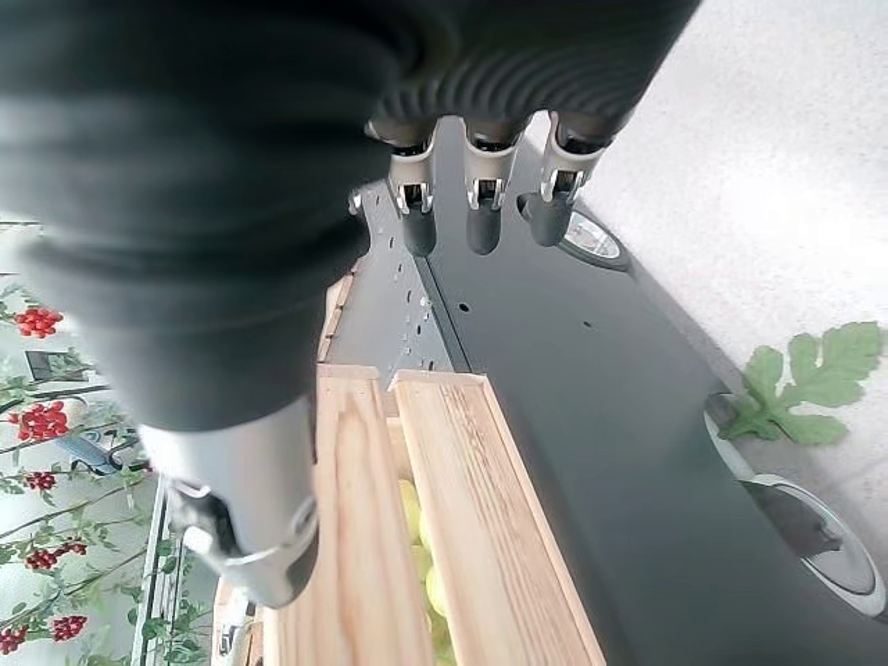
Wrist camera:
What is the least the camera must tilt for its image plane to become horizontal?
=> 62 degrees.
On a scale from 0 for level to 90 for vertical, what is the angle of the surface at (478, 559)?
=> 85 degrees.
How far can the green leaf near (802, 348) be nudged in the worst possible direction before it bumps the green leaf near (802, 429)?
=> 1.3 in.
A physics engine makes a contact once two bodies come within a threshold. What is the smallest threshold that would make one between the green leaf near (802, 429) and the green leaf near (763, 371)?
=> 0.7 in.
